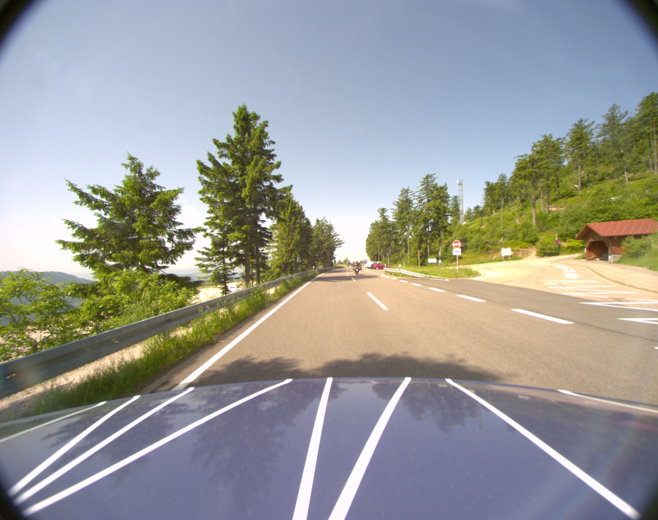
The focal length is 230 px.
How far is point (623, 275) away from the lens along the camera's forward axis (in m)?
13.6

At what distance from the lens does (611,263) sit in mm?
22909

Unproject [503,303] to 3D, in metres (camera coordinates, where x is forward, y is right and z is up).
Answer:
(8.19, 6.14, -1.45)

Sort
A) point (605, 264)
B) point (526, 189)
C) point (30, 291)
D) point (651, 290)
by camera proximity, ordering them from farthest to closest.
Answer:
1. point (526, 189)
2. point (605, 264)
3. point (651, 290)
4. point (30, 291)

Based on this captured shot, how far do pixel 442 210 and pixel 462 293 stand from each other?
45146 mm

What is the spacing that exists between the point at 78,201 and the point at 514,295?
1657cm

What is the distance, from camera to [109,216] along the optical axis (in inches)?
341

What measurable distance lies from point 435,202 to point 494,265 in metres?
20.2

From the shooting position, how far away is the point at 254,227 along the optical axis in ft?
67.4

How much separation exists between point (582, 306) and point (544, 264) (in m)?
28.9

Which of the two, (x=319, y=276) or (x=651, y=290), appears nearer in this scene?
(x=651, y=290)

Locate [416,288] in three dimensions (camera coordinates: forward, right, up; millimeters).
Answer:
(13256, 4932, -1508)

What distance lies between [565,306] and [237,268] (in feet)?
65.8

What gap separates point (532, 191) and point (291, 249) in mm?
49773

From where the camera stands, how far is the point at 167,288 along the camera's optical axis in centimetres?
948

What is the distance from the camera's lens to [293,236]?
35309 millimetres

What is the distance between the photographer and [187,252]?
9998mm

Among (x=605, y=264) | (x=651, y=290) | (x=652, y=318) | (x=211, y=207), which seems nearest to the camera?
(x=652, y=318)

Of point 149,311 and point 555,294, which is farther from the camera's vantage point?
point 555,294

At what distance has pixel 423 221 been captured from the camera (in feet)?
163

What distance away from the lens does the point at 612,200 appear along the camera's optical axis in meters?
43.0

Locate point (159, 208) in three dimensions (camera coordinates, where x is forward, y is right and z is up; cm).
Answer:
(884, -655, 205)
